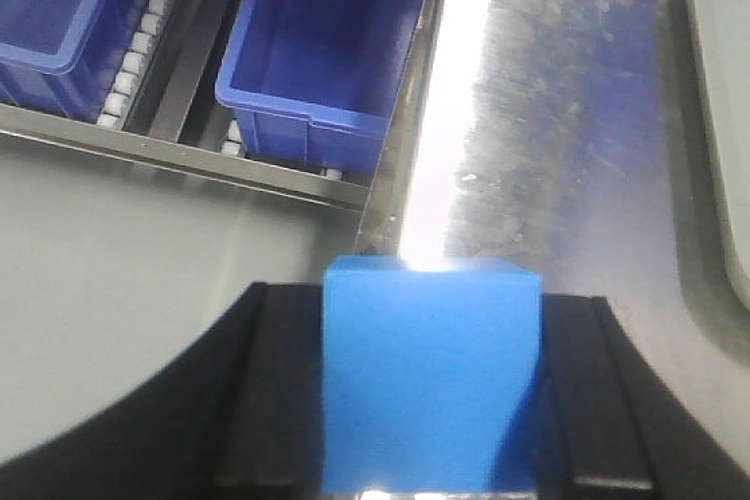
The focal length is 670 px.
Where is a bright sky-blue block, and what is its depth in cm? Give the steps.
Pixel: (433, 367)
Opposite edges: (438, 261), (438, 492)
Apparent size = 492 - 261 = 231 px
Actual size ≈ 3.6 cm
Distance from the camera = focal length × actual size / apparent size = 670 × 3.6 / 231 = 10.4 cm
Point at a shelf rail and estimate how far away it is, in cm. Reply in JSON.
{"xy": [172, 151], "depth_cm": 91.2}
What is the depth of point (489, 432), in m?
0.10
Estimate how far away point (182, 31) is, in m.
1.03
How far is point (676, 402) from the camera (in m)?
0.09
